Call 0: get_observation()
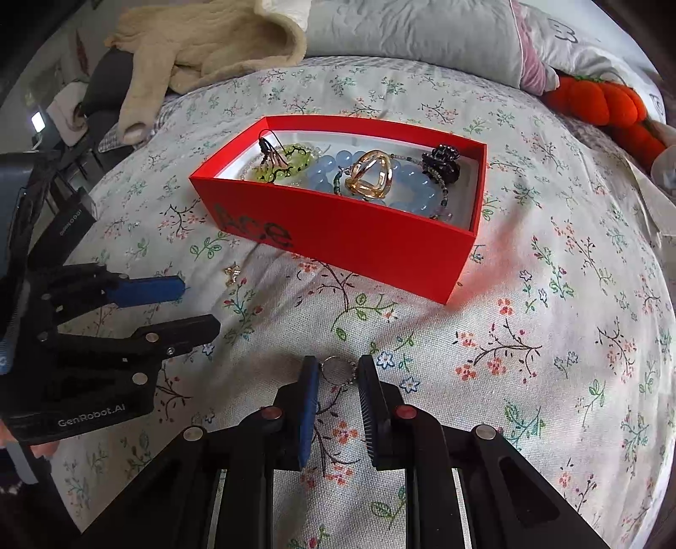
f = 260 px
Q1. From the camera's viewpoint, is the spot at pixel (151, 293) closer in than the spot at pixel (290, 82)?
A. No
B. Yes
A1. B

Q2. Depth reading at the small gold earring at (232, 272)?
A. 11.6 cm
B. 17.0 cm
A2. B

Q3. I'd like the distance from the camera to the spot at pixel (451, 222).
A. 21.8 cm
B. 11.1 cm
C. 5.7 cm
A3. B

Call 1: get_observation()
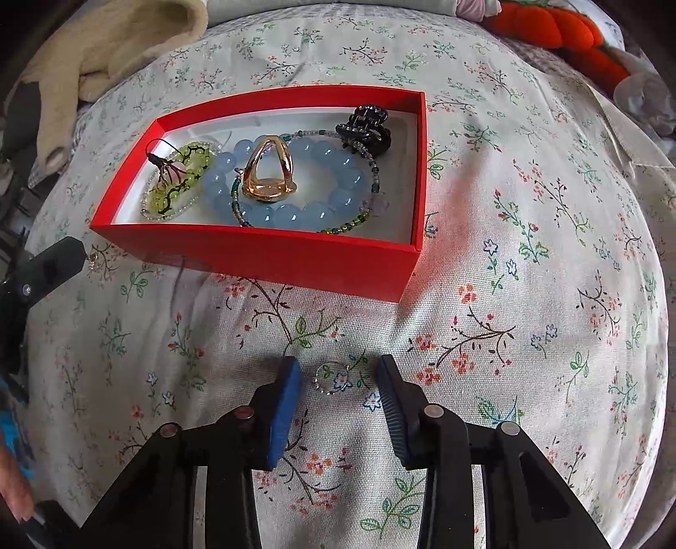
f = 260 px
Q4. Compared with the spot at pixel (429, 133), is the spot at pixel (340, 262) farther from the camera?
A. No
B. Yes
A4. A

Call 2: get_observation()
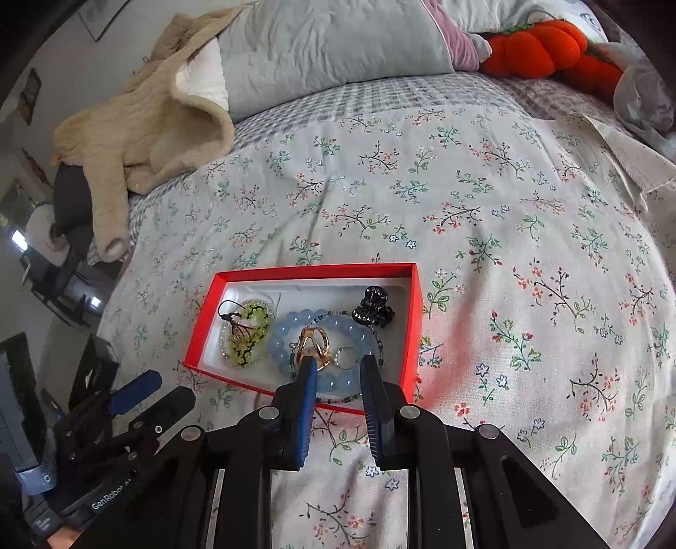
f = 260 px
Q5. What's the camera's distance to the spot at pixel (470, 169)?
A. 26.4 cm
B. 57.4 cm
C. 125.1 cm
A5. A

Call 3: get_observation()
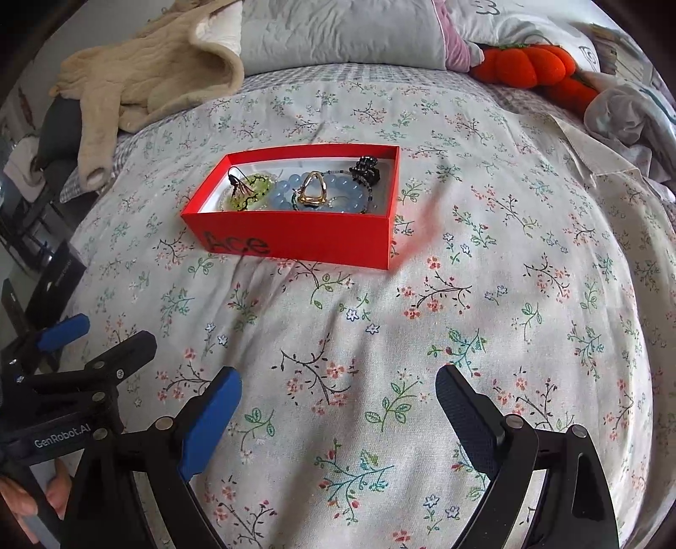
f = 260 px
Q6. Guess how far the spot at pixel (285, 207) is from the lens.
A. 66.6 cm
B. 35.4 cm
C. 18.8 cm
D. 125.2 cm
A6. C

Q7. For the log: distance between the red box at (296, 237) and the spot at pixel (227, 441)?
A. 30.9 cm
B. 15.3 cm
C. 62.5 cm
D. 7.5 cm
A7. B

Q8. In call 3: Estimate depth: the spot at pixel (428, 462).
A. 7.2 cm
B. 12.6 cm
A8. B

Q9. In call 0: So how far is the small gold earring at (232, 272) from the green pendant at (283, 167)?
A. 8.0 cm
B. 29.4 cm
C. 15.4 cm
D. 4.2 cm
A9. A

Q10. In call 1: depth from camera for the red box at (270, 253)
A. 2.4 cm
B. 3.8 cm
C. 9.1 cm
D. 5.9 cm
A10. C

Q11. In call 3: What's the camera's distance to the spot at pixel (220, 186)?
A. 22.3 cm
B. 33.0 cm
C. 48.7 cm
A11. A

